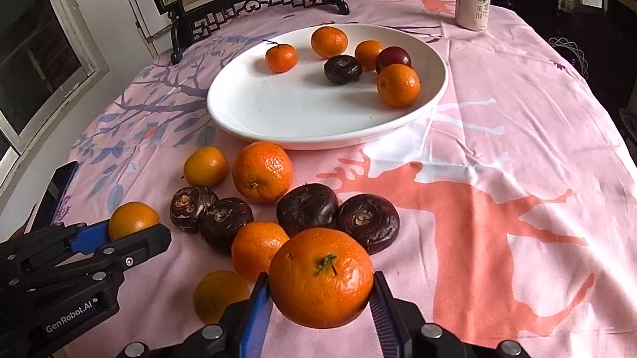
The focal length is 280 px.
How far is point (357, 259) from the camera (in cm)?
10.6
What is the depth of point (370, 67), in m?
0.279
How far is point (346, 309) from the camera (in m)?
0.100
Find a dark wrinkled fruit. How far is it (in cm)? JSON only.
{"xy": [367, 217], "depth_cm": 17.0}
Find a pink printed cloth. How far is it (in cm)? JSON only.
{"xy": [529, 237], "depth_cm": 15.4}
